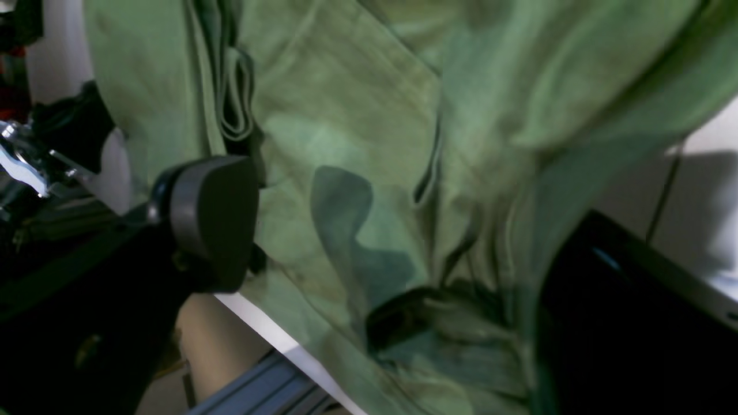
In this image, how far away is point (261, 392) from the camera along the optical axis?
293 millimetres

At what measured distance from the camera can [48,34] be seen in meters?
0.37

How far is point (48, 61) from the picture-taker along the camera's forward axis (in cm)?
40.9

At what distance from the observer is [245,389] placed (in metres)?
0.30
